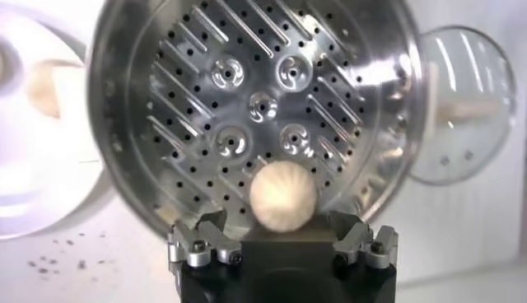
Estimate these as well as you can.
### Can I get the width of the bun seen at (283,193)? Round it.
7 centimeters

